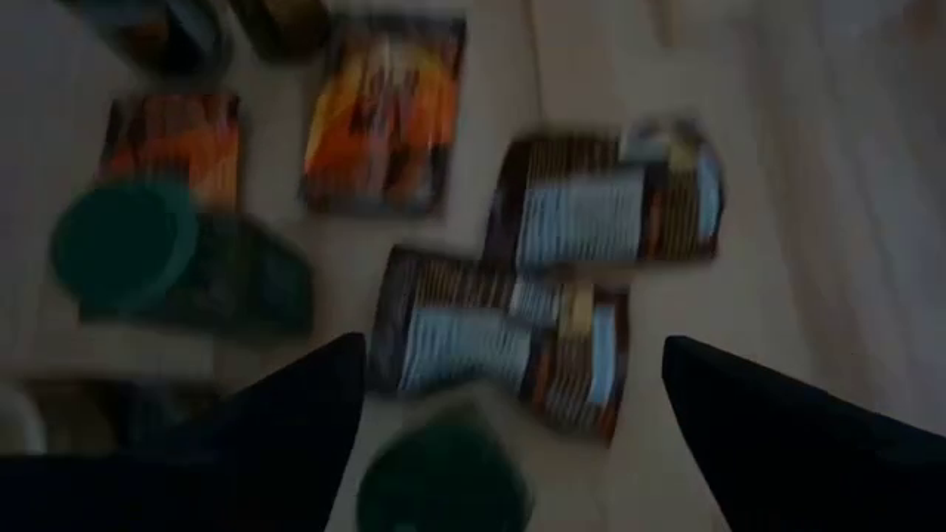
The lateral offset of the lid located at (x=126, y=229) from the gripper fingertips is 11.6 centimeters left.
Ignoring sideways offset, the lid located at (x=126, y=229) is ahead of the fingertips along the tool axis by 4.3 centimeters.
